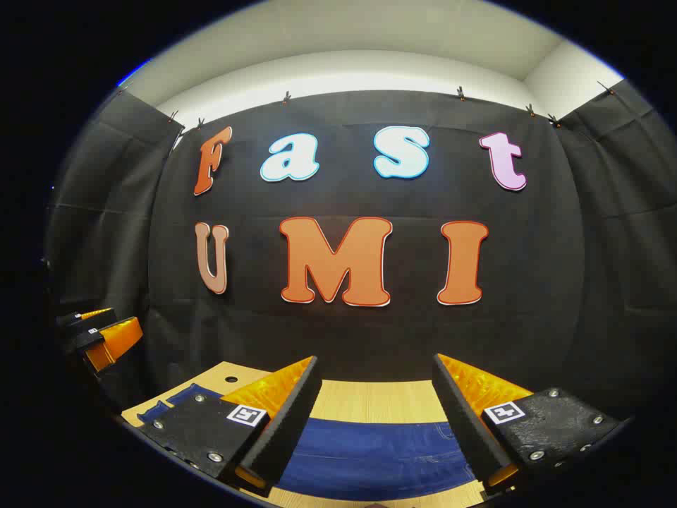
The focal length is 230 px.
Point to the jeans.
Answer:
(377, 454)

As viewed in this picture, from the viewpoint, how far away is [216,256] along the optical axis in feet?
2.450

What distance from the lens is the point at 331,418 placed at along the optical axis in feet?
1.633

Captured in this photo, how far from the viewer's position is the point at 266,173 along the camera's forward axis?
70.8 centimetres

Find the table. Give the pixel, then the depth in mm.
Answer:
(370, 398), 600 mm

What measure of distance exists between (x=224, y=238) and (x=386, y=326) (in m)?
0.643

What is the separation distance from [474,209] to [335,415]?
84.5cm

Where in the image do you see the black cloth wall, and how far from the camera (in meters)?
(553,296), 0.534 meters

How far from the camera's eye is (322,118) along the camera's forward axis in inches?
26.51

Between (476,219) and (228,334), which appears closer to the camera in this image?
(476,219)

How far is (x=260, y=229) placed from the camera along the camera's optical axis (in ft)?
2.300

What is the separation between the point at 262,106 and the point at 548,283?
1378 mm

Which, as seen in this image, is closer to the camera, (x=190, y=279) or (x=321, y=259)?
(x=321, y=259)

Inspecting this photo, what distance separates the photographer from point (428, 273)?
2.028ft

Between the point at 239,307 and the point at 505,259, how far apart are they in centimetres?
92.7

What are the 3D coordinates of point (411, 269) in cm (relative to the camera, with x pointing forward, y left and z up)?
(62.4, -21.1, -5.2)

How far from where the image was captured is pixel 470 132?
1.945 ft

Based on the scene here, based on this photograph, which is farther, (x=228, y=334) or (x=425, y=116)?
(x=228, y=334)

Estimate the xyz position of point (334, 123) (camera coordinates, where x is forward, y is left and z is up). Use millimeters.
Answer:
(668, 32, 521)

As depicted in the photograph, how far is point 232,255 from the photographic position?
0.723 meters
